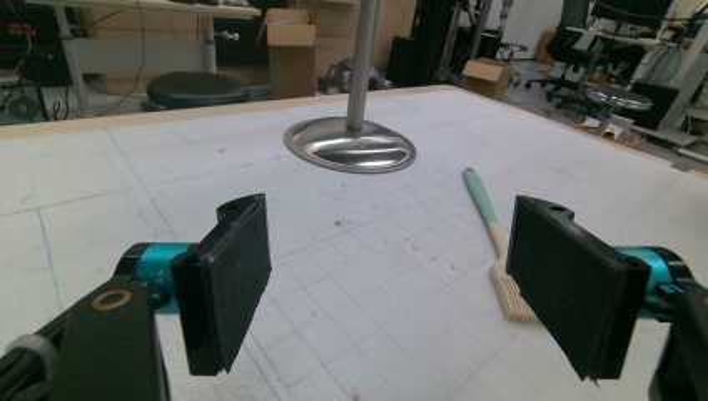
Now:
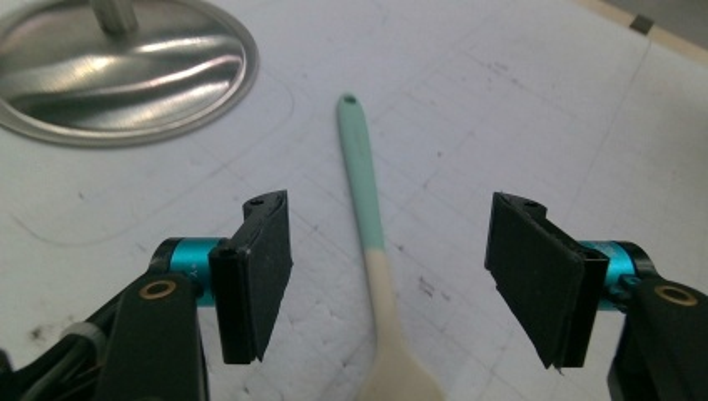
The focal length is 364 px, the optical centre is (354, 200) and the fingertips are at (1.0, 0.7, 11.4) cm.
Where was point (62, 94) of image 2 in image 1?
[327, 151]
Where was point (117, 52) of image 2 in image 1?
[352, 137]
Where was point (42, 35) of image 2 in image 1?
[321, 127]
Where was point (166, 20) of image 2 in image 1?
[370, 129]
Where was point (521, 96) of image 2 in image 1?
[579, 184]
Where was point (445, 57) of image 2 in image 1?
[525, 162]
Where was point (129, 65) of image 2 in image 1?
[356, 143]
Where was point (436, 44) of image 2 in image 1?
[519, 156]
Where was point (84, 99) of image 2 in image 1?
[337, 153]
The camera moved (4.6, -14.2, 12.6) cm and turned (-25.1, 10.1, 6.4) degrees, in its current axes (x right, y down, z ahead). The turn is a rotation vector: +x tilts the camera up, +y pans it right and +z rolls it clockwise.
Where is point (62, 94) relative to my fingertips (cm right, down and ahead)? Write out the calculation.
In image 1: (327, 151)
Lens distortion: small
With the camera's turn undone = (327, 151) rotated by (25.1, -10.1, -6.4) degrees = (232, -31)
Shift in x = 232 - 62 = 170 px
Pixels from centre = 232 - 354 = -122 px
Depth = (focal length × move right - pixels from centre × move ahead) / shift = (364 × 4.6 - (-122) × 12.6) / 170 = (1674.4 - (-1537.2)) / 170 = 3211.6 / 170 = 18.9 cm
Right of the camera ≈ -15.3 cm
Down from the camera ≈ -5.6 cm
From the fingertips = (right, down, depth) - fingertips = (-15.3, -5.6, 18.9) - (1.0, 0.7, 11.4) = (-16.3, -6.3, 7.5) cm
Between the fingers? no
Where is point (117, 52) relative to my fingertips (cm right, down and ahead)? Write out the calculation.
In image 1: (352, 137)
Lens distortion: small
With the camera's turn undone = (352, 137) rotated by (25.1, -10.1, -6.4) degrees = (260, -53)
Shift in x = 260 - 117 = 143 px
Pixels from centre = 260 - 354 = -94 px
Depth = (focal length × move right - pixels from centre × move ahead) / shift = (364 × 4.6 - (-94) × 12.6) / 143 = (1674.4 - (-1184.4)) / 143 = 2858.8 / 143 = 20.0 cm
Right of the camera ≈ -13.2 cm
Down from the camera ≈ -8.2 cm
From the fingertips = (right, down, depth) - fingertips = (-13.2, -8.2, 20.0) - (1.0, 0.7, 11.4) = (-14.2, -8.9, 8.6) cm
Between the fingers? no
